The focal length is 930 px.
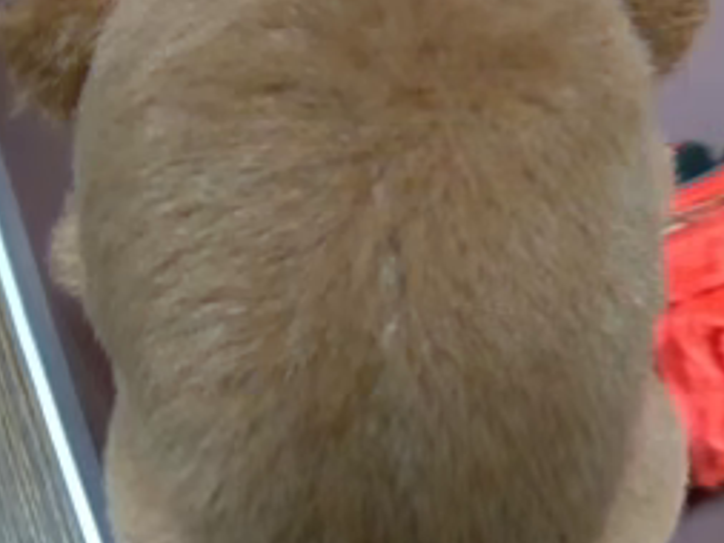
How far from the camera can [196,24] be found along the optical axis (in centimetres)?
7.6

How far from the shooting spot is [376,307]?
69 millimetres

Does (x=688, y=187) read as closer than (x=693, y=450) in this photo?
No

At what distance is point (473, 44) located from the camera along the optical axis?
73 millimetres

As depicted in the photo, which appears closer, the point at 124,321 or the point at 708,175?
the point at 124,321

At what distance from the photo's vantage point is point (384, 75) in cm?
7.2

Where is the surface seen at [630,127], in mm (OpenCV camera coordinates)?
(23, -12, 77)

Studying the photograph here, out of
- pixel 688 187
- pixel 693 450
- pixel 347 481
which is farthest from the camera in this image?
pixel 688 187

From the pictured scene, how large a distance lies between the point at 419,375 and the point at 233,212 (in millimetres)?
19

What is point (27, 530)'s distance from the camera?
22.7 cm

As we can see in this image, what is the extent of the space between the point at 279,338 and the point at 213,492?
0.47 inches

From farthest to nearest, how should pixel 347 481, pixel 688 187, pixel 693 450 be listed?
1. pixel 688 187
2. pixel 693 450
3. pixel 347 481

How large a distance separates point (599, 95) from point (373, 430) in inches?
1.30

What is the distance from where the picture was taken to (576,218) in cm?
7.3

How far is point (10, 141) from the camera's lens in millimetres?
133

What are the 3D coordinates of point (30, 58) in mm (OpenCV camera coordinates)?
(-34, -22, 94)

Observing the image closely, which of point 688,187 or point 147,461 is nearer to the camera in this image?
point 147,461

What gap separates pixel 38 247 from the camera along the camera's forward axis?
5.27 inches

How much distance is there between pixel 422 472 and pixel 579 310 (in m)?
0.02

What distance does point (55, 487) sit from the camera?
0.23m

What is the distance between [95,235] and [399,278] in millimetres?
29

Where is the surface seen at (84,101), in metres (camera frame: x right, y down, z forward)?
(-0.026, -0.016, 0.086)
